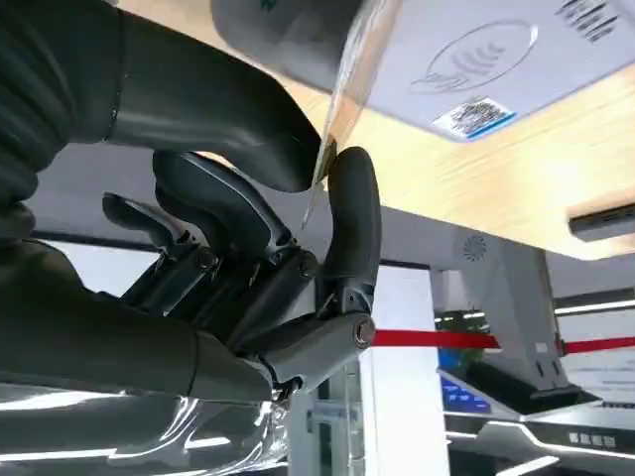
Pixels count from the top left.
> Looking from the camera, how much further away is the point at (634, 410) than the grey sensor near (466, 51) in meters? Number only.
4.413
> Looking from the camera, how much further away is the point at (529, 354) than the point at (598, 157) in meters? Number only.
0.992
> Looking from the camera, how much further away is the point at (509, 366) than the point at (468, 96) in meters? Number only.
1.156
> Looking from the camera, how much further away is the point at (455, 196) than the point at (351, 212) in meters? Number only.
0.202
